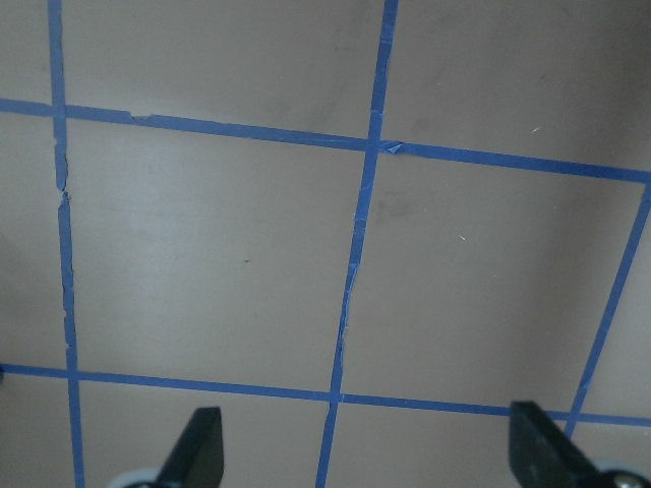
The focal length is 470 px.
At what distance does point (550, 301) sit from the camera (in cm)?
42.0

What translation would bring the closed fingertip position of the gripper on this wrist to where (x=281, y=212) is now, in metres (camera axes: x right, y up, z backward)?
(-0.050, 0.085, -0.228)

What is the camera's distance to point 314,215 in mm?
390

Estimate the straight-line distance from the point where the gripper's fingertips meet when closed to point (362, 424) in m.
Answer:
0.320

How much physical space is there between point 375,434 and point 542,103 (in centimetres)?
33.3

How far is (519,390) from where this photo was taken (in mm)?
450

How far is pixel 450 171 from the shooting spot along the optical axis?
38.1 centimetres

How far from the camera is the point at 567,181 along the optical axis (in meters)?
0.386

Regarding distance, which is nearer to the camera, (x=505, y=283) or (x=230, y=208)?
(x=230, y=208)

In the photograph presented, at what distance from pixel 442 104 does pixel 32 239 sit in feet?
1.151

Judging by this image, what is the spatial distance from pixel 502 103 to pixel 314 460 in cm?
37.2

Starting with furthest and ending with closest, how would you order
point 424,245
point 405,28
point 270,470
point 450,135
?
1. point 270,470
2. point 424,245
3. point 450,135
4. point 405,28

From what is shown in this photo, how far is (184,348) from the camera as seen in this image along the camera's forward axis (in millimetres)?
427

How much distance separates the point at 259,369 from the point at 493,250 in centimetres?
23.4

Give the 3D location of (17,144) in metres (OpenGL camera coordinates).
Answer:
(-0.241, 0.079, -0.366)

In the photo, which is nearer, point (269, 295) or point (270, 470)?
point (269, 295)

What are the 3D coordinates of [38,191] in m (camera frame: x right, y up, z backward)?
(-0.232, 0.043, -0.378)

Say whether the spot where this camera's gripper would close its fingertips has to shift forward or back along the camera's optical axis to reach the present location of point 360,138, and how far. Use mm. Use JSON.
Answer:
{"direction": "forward", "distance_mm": 211}

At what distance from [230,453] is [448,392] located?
22.1 centimetres

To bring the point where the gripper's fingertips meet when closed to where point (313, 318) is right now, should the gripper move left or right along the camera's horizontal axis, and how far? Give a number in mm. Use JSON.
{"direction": "left", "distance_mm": 24}

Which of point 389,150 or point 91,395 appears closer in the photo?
point 389,150

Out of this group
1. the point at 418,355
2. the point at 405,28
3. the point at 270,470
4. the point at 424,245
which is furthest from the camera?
the point at 270,470

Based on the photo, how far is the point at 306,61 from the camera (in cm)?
35.2

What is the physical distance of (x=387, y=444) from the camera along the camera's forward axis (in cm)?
46.6

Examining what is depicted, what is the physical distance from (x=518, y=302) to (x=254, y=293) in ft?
0.765

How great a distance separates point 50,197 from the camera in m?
0.380

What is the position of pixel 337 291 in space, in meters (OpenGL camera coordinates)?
(0.009, -0.040, -0.412)
